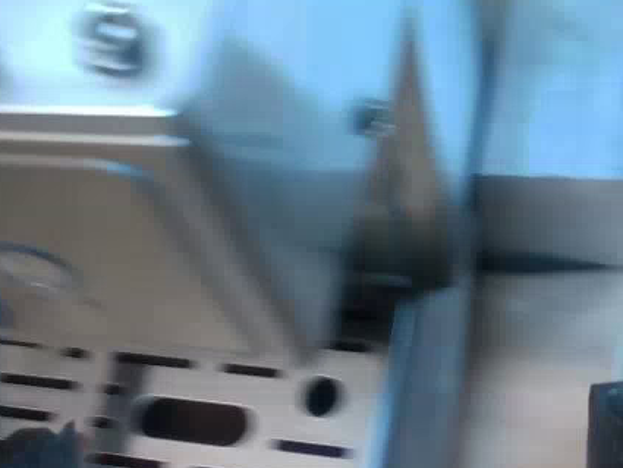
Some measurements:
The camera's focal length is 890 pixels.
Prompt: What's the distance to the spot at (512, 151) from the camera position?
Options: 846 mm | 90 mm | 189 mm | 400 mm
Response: 400 mm

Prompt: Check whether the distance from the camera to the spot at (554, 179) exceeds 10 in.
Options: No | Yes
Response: Yes

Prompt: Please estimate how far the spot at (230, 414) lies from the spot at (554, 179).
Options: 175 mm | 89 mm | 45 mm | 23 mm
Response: 175 mm

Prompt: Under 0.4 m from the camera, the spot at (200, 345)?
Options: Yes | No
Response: Yes

